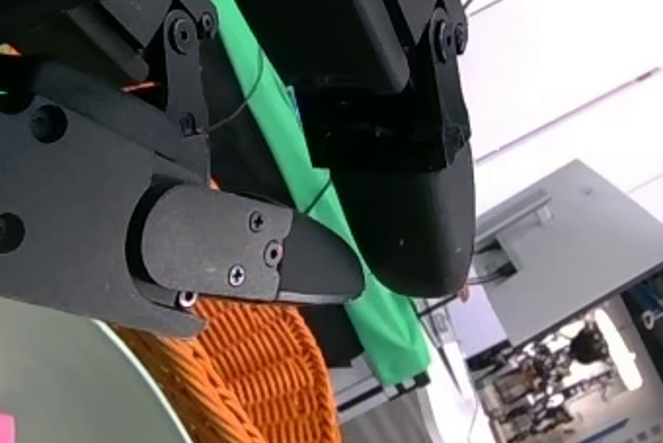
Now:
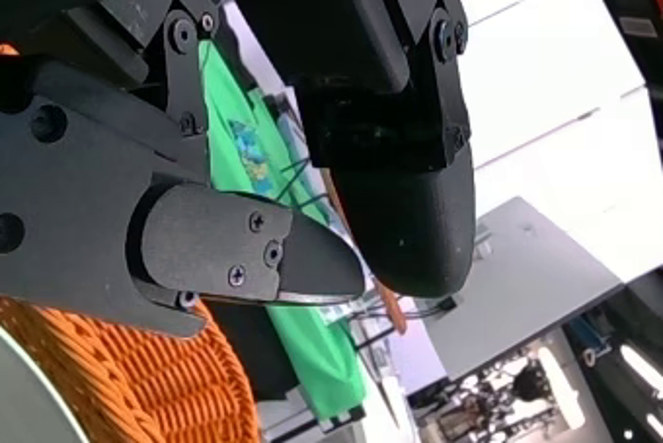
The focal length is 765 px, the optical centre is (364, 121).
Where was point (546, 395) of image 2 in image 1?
[604, 357]
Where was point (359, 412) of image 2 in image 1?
[424, 379]
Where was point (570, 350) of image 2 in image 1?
[627, 312]
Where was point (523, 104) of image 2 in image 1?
[580, 66]
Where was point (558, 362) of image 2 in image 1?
[615, 324]
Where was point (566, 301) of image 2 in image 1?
[626, 267]
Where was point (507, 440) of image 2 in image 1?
[565, 401]
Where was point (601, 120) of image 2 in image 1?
[661, 80]
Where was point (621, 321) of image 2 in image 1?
out of view
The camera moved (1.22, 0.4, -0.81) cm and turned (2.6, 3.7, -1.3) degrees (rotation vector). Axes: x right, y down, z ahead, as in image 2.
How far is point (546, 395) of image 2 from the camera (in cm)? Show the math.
Match in image 1: (604, 357)
Lens distortion: small
With the camera's turn undone = (604, 357) rotated by (-2.6, -3.7, 1.3) degrees = (548, 396)
Parallax in x = 548 - 546 = 2 px, too small to triangulate
Depth by eye ≈ 532.2 cm
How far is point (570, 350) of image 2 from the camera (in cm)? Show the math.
Match in image 1: (627, 312)
Lens distortion: small
With the camera's turn undone = (627, 312) rotated by (-2.6, -3.7, 1.3) degrees = (571, 351)
Parallax in x = 571 - 570 = 1 px, too small to triangulate
Depth by eye ≈ 546.1 cm
